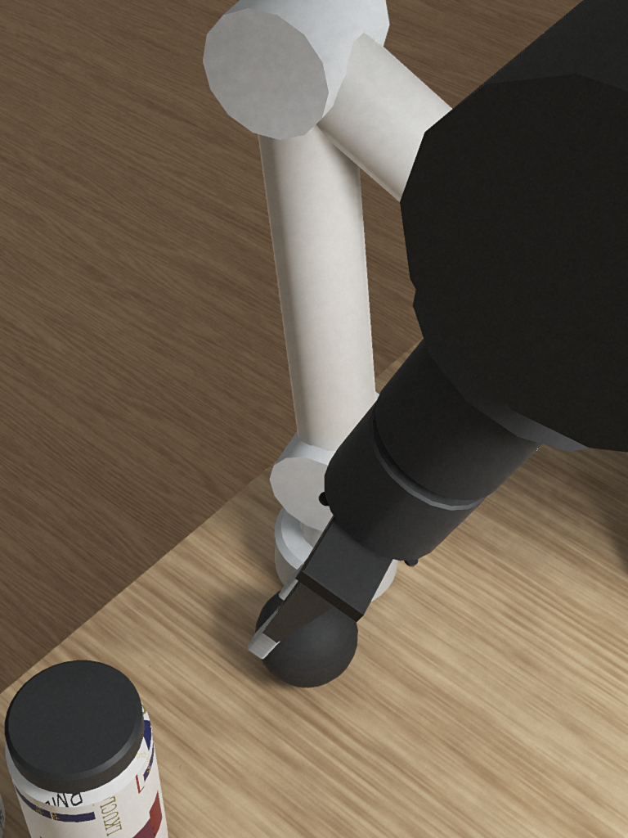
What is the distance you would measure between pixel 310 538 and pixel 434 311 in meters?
0.409

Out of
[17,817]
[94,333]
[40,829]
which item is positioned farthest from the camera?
[94,333]

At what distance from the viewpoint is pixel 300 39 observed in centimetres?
47.3

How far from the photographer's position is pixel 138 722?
1.729 ft

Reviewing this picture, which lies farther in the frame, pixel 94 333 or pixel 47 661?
pixel 94 333

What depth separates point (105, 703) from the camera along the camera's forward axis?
532 mm

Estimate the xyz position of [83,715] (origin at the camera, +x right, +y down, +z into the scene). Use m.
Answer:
(-0.099, 0.128, 0.528)

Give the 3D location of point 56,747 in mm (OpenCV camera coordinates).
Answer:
(-108, 139, 517)

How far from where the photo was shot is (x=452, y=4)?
2.632m

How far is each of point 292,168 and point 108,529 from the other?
114.2cm

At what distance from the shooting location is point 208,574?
29.06 inches

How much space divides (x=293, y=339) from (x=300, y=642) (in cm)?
16.3

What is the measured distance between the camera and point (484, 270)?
0.957 ft

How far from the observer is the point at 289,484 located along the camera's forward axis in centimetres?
66.2

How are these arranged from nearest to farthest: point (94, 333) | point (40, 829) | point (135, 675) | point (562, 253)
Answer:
1. point (562, 253)
2. point (40, 829)
3. point (135, 675)
4. point (94, 333)

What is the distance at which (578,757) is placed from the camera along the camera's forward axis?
0.656 m

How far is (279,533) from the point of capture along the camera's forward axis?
28.26 inches

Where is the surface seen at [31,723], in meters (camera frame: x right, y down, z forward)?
(-0.121, 0.130, 0.525)

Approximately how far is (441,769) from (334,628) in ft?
0.306

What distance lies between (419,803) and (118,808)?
6.94 inches

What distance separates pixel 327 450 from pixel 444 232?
35.8cm

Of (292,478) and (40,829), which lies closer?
(40,829)
